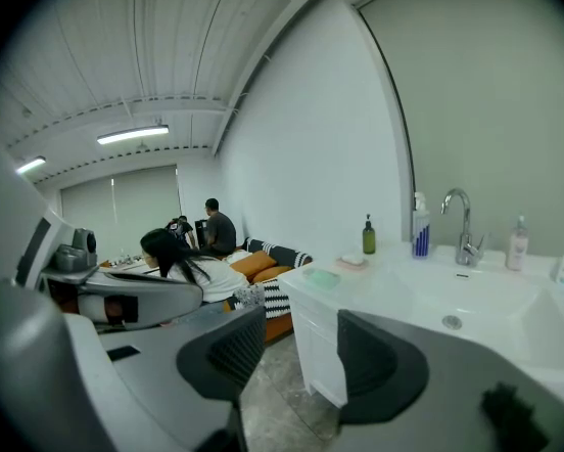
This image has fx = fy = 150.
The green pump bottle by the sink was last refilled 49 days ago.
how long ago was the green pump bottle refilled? It was last refilled 49 days ago.
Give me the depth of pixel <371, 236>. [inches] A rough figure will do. about 24 inches
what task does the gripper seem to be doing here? Possibly tidying a sink counter
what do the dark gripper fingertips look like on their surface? Ridged, with parallel grooves
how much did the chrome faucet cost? Can't tell the faucet's price from the photo.
